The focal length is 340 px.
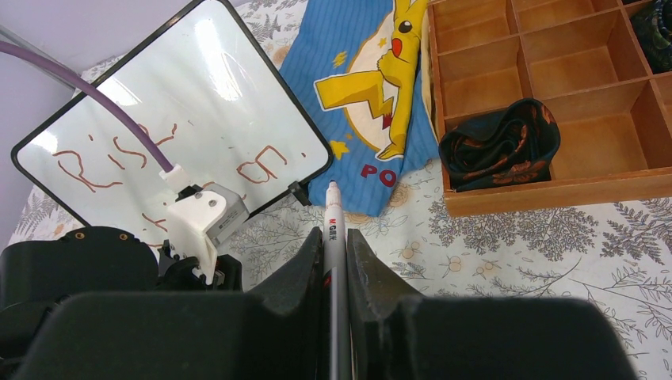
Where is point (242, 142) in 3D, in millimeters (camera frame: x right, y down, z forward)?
(-105, -57, 373)

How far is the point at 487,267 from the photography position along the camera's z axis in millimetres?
317

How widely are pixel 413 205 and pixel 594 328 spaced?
34.1 cm

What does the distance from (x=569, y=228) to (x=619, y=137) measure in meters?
0.098

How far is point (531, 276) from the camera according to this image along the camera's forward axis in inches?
11.81

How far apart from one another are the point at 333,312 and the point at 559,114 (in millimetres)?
327

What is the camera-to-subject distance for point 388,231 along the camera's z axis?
0.368 metres

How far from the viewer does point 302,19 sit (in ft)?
1.843

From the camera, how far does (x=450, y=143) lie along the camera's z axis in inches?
12.44

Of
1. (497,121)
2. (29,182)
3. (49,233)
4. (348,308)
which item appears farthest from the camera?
(29,182)

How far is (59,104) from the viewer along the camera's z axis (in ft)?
2.719

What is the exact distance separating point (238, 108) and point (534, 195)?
294mm

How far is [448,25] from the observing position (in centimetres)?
43.0

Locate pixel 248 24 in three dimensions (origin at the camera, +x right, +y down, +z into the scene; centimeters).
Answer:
(-16.9, -31.6, 63.3)

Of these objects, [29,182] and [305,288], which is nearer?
[305,288]

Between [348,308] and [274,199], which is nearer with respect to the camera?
[348,308]

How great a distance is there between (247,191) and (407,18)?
0.976 ft

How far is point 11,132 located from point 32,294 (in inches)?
32.47

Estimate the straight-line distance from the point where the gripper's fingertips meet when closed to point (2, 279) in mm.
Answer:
163

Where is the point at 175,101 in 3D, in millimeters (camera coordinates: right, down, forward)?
(-169, -95, 352)

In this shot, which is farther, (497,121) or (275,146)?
(275,146)

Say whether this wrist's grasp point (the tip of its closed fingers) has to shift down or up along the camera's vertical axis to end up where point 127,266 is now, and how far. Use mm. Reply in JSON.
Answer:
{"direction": "down", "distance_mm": 24}

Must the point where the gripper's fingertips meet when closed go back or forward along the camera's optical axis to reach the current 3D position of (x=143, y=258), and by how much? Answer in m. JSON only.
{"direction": "forward", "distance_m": 0.056}

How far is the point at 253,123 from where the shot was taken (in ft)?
1.198

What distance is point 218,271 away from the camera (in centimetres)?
28.4

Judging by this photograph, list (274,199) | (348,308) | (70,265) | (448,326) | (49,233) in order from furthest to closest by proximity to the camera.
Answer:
1. (49,233)
2. (274,199)
3. (70,265)
4. (348,308)
5. (448,326)

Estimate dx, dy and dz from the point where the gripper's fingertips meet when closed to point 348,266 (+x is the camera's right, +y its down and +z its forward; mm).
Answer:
(4, 6, -33)
